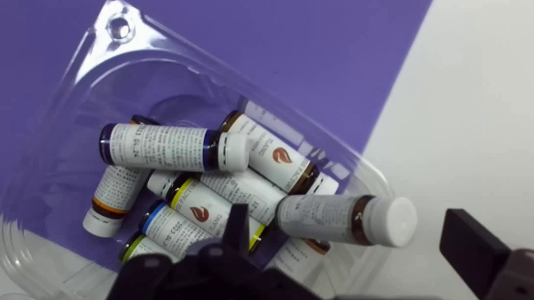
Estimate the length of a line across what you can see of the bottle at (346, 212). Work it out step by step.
True size ≈ 2.3 cm
Edge pixels: (345, 242), (347, 195)
Size in pixels = sqrt((347 - 345)^2 + (242 - 195)^2) = 47 px
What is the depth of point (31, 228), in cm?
25.8
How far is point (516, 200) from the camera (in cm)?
23.8
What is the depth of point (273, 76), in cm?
23.6
